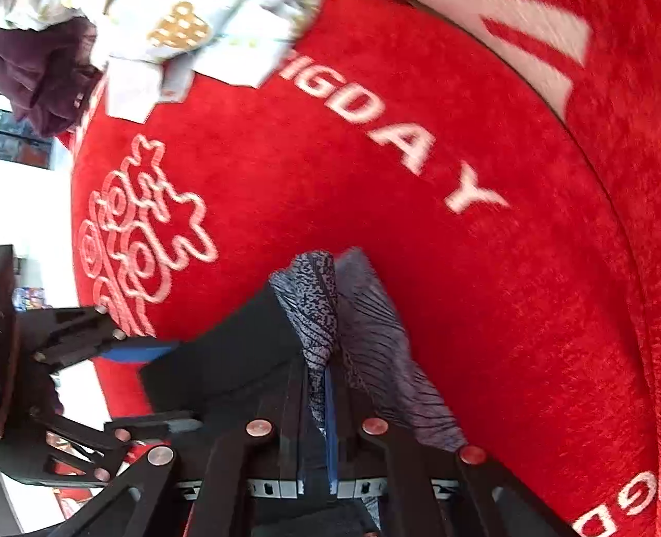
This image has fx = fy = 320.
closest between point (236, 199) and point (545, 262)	Point (545, 262)
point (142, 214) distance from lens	252 mm
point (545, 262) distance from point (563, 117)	88 mm
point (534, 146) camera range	139 mm
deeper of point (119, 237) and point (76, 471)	Point (119, 237)
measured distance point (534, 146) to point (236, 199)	191 mm
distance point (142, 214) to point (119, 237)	45 mm
